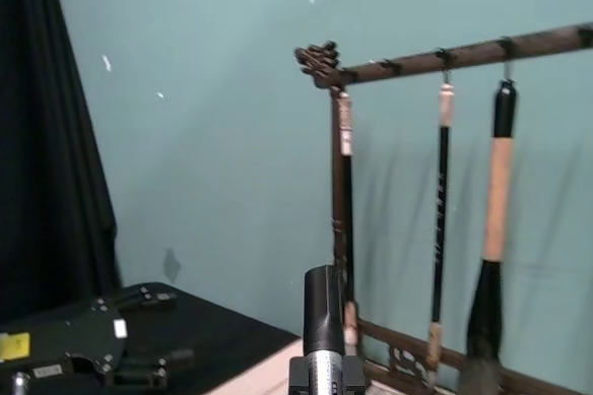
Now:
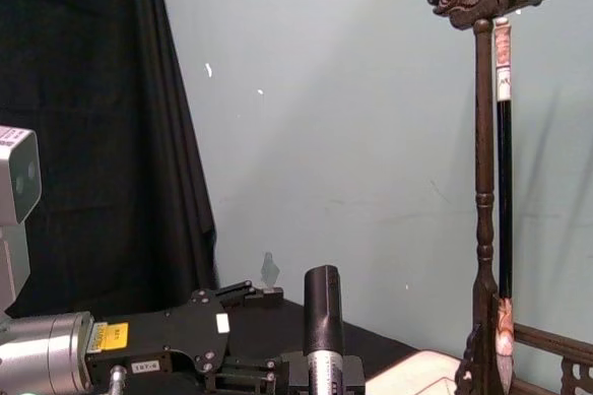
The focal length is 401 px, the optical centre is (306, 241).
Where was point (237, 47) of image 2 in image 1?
[136, 47]
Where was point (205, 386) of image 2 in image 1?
[104, 383]
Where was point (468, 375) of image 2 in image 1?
hidden
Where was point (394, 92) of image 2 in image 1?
[280, 117]
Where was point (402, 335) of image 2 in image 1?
[290, 326]
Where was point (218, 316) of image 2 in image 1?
[116, 322]
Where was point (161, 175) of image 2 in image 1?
[55, 168]
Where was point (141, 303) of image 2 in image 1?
[35, 299]
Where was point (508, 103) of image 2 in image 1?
[349, 157]
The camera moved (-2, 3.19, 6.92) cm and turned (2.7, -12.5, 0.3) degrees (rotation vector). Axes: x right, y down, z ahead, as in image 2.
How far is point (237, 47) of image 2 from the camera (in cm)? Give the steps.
Match in image 1: (136, 47)
Lens distortion: small
With the camera's turn undone = (136, 47) rotated by (-2.7, 12.5, -0.3) degrees = (233, 82)
Disparity in y = 82 - 47 = 35 px
Pixels from centre = 82 - 241 = -159 px
Depth = (focal length · move down - pixels from centre · move ahead) / disparity = (401 · 3.19 - (-159) · 6.92) / 35 = (1279.19 - (-1100.28)) / 35 = 2379.47 / 35 = 68.0 cm
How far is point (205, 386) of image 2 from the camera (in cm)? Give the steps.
Match in image 1: (104, 383)
Lens distortion: small
With the camera's turn undone = (104, 383) rotated by (-2.7, 12.5, -0.3) degrees = (203, 393)
Disparity in y = 393 - 386 = 7 px, too small to triangulate
Depth ≈ 26.3 cm
